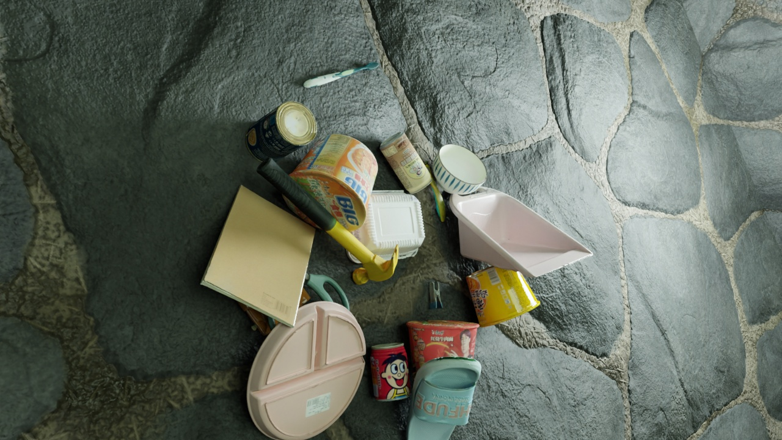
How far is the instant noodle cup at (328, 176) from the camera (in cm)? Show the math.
Opposite edges: (304, 155), (366, 214)
Physical size parallel to the image plane ~ 14.7 cm
Size in the image = sqrt((366 - 304)**2 + (214 - 155)**2) = 86 px
Focal length ~ 560 px
Distance = focal length * physical size / size in the image = 560 * 14.7 / 86 = 95.7 cm
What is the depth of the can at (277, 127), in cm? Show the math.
Opposite edges: (250, 153), (312, 112)
Physical size parallel to the image plane ~ 12.1 cm
Size in the image = sqrt((312 - 250)**2 + (153 - 112)**2) = 74 px
Distance = focal length * physical size / size in the image = 560 * 12.1 / 74 = 91.6 cm
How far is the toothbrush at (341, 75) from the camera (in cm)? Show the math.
Opposite edges: (302, 85), (379, 65)
Physical size parallel to the image plane ~ 15.3 cm
Size in the image = sqrt((379 - 302)**2 + (85 - 65)**2) = 80 px
Distance = focal length * physical size / size in the image = 560 * 15.3 / 80 = 107.1 cm
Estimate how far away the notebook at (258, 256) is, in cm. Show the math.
Opposite edges: (283, 209), (245, 305)
Physical size parallel to the image plane ~ 15.9 cm
Size in the image = sqrt((283 - 245)**2 + (305 - 209)**2) = 103 px
Distance = focal length * physical size / size in the image = 560 * 15.9 / 103 = 86.4 cm
